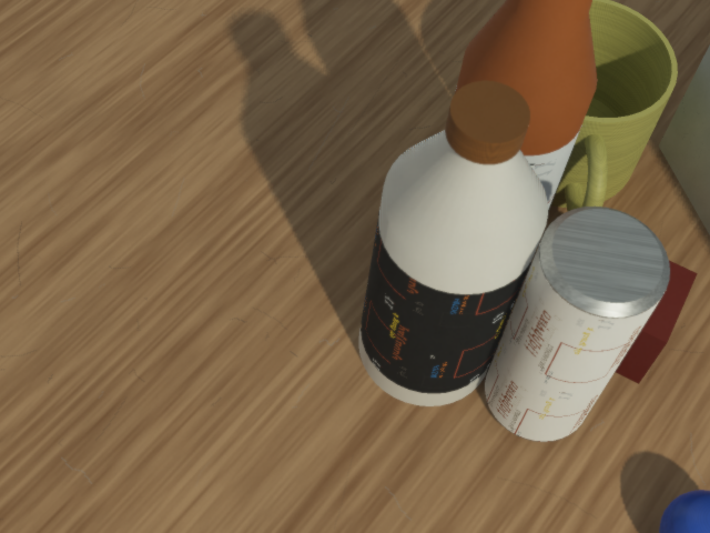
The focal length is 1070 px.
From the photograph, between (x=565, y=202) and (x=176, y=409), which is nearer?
(x=176, y=409)

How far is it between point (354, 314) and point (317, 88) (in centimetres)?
15.6

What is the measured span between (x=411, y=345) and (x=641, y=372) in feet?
0.435

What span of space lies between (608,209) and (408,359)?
11.8 cm

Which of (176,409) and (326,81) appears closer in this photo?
(176,409)

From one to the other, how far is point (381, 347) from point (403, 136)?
165 mm

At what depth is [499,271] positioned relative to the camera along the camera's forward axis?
43.1 cm

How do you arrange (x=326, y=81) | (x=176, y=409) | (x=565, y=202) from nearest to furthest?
(x=176, y=409), (x=565, y=202), (x=326, y=81)

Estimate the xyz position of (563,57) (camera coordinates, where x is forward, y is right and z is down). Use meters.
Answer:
(0.441, 0.086, -0.086)

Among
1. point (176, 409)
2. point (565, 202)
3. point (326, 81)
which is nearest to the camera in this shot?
point (176, 409)

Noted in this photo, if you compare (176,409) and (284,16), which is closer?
(176,409)

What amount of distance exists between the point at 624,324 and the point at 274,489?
186mm

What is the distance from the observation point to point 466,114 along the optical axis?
1.295 feet

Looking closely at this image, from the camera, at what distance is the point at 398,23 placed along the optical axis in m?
0.674

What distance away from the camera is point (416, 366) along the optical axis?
50.2cm

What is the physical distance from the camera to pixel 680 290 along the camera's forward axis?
530 millimetres

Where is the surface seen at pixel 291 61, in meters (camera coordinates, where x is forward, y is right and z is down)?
(0.651, -0.039, -0.125)

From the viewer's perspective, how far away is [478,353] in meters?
0.498

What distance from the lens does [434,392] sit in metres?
0.522

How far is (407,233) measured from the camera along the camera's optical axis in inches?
16.89

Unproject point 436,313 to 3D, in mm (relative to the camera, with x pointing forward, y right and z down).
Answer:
(458, 35, 20)

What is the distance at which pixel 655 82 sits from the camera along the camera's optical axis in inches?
23.34

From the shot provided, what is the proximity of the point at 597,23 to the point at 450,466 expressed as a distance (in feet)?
0.865
